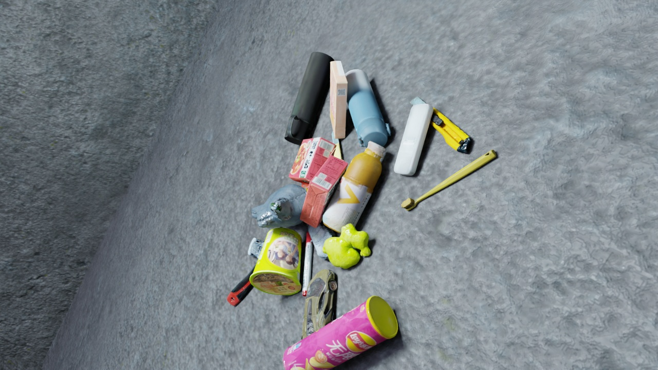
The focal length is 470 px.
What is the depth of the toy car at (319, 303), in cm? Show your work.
Edge pixels: (322, 269), (317, 330)
Physical span across the line of sight ≈ 12.0 cm
Span in pixels = √((322 − 317)² + (330 − 269)²) = 61 px
Distance from the camera = focal length × physical span ÷ span in pixels = 470 × 12.0 ÷ 61 = 92.5 cm
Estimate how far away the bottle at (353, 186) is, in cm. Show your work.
Edge pixels: (378, 144), (333, 230)
Physical span across the line of sight ≈ 19.3 cm
Span in pixels = √((378 − 333)² + (230 − 144)²) = 97 px
Distance from the camera = focal length × physical span ÷ span in pixels = 470 × 19.3 ÷ 97 = 93.5 cm
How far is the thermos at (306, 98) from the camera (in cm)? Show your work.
Edge pixels: (325, 53), (295, 144)
Physical span across the line of sight ≈ 24.9 cm
Span in pixels = √((325 − 295)² + (144 − 53)²) = 96 px
Distance from the camera = focal length × physical span ÷ span in pixels = 470 × 24.9 ÷ 96 = 121.9 cm
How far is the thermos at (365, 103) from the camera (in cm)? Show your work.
Edge pixels: (355, 69), (381, 145)
Physical span across the line of sight ≈ 17.4 cm
Span in pixels = √((381 − 355)² + (145 − 69)²) = 80 px
Distance from the camera = focal length × physical span ÷ span in pixels = 470 × 17.4 ÷ 80 = 102.2 cm
